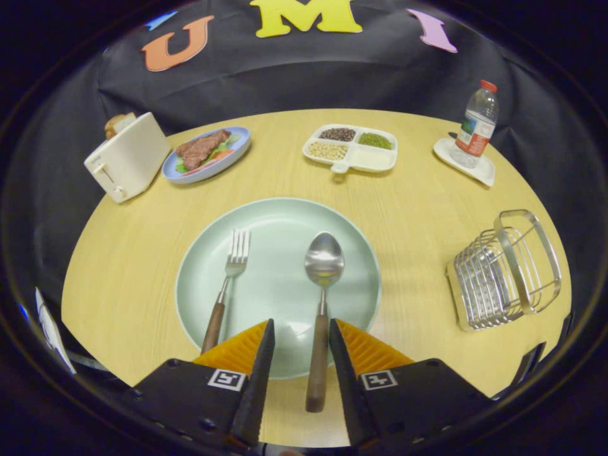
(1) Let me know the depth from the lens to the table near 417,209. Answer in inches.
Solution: 9.7 inches
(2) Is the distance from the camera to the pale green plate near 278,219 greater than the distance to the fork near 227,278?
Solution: yep
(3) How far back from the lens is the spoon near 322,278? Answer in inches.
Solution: 7.6 inches
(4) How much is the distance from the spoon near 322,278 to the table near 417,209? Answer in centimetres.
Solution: 17.1 centimetres
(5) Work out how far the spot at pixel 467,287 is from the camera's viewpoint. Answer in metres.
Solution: 0.147 metres
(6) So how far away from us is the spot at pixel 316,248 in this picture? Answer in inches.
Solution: 8.4 inches
